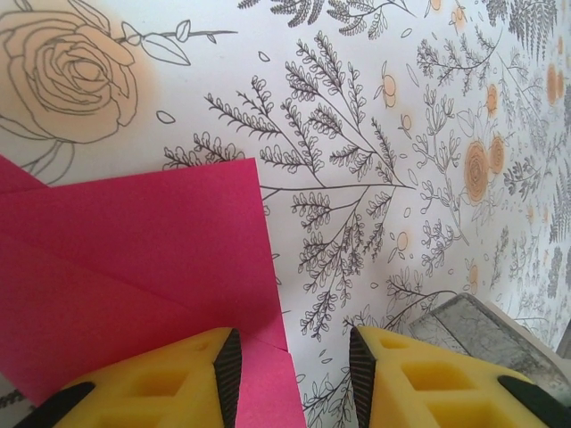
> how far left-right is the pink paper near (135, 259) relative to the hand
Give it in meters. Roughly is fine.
0.04 left
